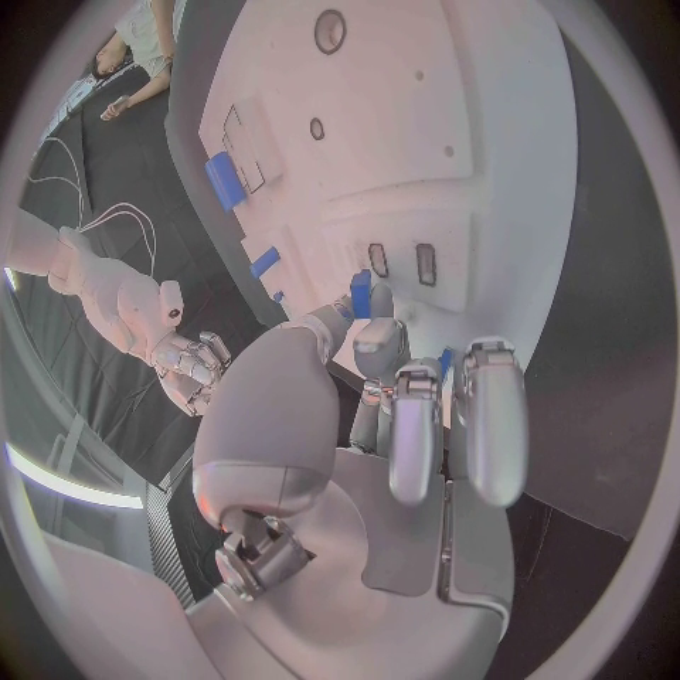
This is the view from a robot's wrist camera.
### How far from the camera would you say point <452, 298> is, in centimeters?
11 cm

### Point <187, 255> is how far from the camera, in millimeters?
791 mm

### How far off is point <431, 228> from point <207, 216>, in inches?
23 in

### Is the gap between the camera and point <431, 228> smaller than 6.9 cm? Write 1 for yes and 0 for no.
0

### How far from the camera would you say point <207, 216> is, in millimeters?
414 mm

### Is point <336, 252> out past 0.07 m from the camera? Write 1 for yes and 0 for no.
1

